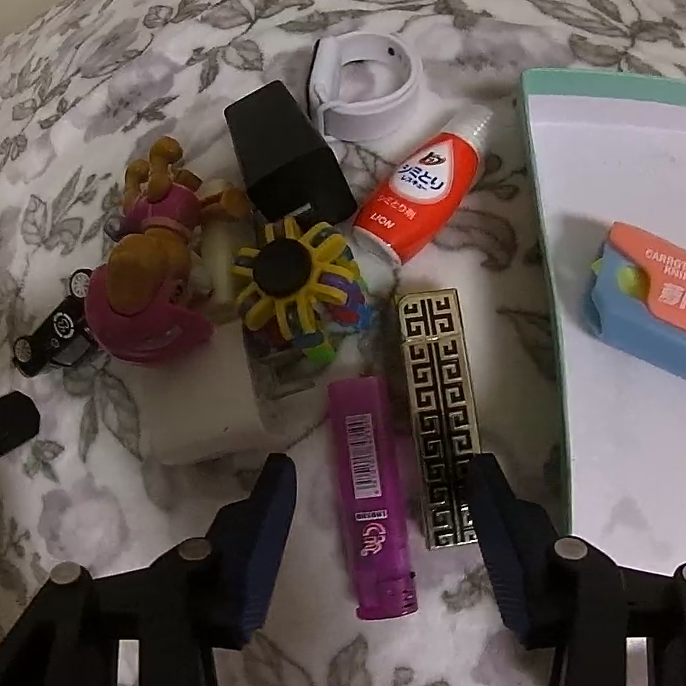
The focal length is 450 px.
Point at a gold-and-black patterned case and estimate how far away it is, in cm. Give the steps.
Pixel: (441, 397)
Edges: (427, 292), (459, 543)
Span in the image = sqrt((459 - 427)^2 + (543 - 292)^2) = 253 px
True span ≈ 7.8 cm
Distance from the camera = focal length * true span / span in the image = 450 * 7.8 / 253 = 13.9 cm
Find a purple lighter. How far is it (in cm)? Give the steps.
Pixel: (369, 482)
Edges: (340, 502), (403, 494)
Span in the image = sqrt((403 - 340)^2 + (502 - 494)^2) = 64 px
True span ≈ 2.0 cm
Distance from the camera = focal length * true span / span in the image = 450 * 2.0 / 64 = 14.1 cm
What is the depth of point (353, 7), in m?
0.197
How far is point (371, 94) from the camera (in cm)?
17.9
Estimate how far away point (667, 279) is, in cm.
11.8
